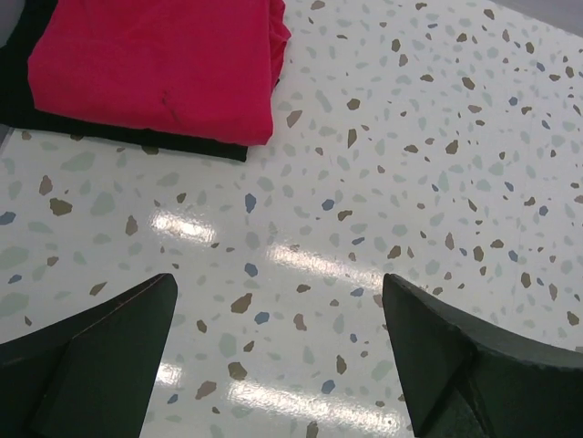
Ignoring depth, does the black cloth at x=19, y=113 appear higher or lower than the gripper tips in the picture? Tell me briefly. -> In the picture, the black cloth at x=19, y=113 appears higher than the gripper tips.
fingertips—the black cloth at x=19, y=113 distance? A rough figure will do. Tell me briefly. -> My estimate: 14 in.
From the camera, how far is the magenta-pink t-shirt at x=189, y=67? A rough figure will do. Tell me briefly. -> About 14 in.
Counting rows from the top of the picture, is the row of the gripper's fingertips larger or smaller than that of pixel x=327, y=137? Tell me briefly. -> The row number is larger for the gripper's fingertips.
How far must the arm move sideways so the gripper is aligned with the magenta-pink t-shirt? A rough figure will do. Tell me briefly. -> About 4 in to the left.
